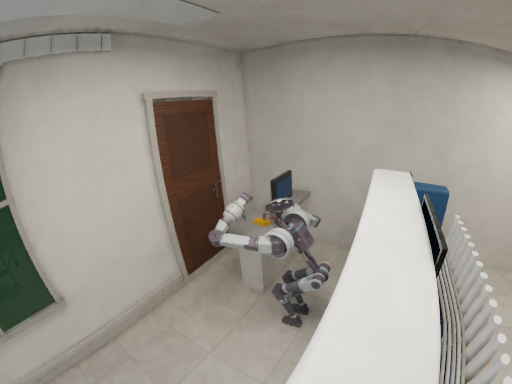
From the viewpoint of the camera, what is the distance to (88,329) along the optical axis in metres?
1.54

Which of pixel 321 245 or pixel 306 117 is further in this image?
pixel 321 245

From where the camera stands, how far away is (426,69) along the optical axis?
1.81m

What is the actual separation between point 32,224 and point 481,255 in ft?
17.18

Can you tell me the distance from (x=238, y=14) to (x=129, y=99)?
4.440ft

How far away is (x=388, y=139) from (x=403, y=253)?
7.419ft

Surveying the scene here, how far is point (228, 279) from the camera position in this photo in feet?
9.08

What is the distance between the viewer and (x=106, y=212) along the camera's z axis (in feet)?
5.83

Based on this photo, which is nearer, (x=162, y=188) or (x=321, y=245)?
(x=162, y=188)

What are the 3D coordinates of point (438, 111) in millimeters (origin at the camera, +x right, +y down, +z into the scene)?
(2196, -969, 1910)

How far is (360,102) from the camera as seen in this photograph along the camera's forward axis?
8.010ft

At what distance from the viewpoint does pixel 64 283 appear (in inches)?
54.39

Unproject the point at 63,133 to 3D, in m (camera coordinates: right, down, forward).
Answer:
(-1.609, -0.489, 1.317)

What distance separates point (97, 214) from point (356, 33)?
352.9cm

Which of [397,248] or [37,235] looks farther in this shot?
[37,235]

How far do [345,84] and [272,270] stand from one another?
8.292ft

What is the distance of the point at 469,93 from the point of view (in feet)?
5.18

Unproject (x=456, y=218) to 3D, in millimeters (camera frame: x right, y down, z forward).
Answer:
(1746, 231, 1366)

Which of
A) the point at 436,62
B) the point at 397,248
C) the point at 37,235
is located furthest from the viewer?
the point at 436,62

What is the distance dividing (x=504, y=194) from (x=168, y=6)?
4.29 meters

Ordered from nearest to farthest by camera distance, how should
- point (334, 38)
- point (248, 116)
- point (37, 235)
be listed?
point (37, 235) → point (334, 38) → point (248, 116)

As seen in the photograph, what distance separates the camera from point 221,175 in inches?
119.58

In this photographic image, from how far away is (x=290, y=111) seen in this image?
3005mm
